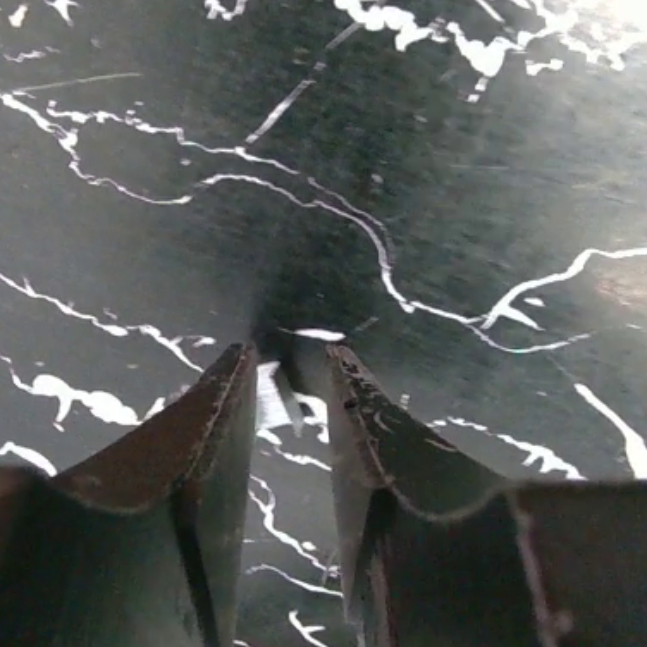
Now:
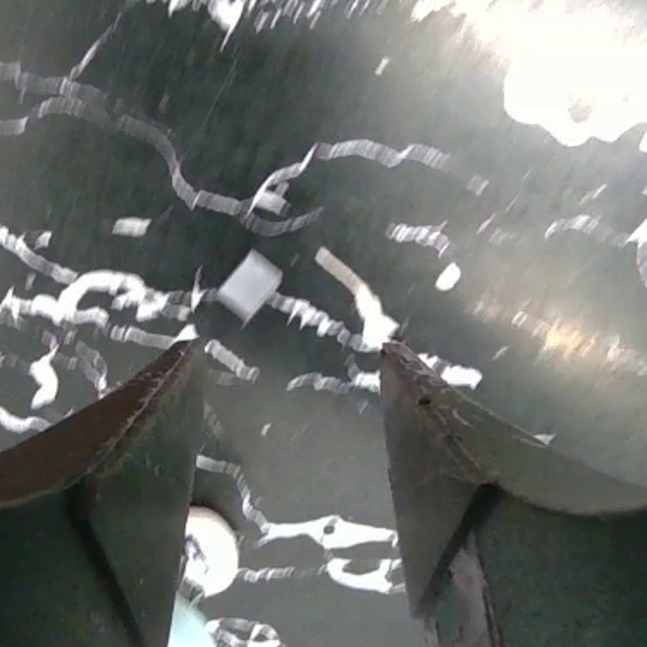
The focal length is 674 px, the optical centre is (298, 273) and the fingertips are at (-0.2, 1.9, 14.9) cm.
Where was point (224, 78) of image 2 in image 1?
[464, 153]
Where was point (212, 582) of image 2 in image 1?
out of view
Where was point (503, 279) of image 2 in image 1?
out of view
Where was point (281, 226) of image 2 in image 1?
[527, 350]
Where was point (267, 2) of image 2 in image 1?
[540, 48]
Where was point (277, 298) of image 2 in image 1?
[510, 439]
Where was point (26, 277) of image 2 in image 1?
[180, 388]
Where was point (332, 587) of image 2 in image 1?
out of view
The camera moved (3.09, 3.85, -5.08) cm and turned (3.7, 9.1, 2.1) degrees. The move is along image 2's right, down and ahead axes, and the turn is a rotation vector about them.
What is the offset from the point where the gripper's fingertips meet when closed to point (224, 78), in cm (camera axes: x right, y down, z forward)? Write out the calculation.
Same point in image 1: (464, 153)
Lens distortion: small
Without the rotation = (464, 153) rotated by (-3.7, -9.1, -2.1) degrees = (349, 196)
Disparity in x = 349 - 224 = 125 px
Pixels from centre = 349 - 298 = 51 px
Depth = (focal length * move right - pixels from centre * move ahead) / disparity = (674 * 3.09 - 51 * (-5.08)) / 125 = (2082.66 - (-259.08)) / 125 = 2341.74 / 125 = 18.7 cm
Right of the camera = (x - centre x) * depth / focal length = (224 - 298) * 18.7 / 674 = -2.1 cm
Down from the camera = (y - centre y) * depth / focal length = (78 - 273) * 18.7 / 674 = -5.4 cm
From the fingertips = (right, down, depth) - fingertips = (-2.1, -5.4, 18.7) - (-0.2, 1.9, 14.9) = (-1.9, -7.3, 3.8) cm
Between the fingers? no
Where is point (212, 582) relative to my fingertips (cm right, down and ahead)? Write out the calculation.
Same point in image 1: out of view, so can't triangulate
Depth ~ 22.6 cm
Right of the camera = (x - centre x) * depth / focal length = (212 - 298) * 22.6 / 674 = -2.9 cm
Down from the camera = (y - centre y) * depth / focal length = (582 - 273) * 22.6 / 674 = 10.4 cm
From the fingertips = (right, down, depth) - fingertips = (-2.9, 10.4, 22.6) - (-0.2, 1.9, 14.9) = (-2.7, 8.5, 7.7) cm
Between the fingers? no
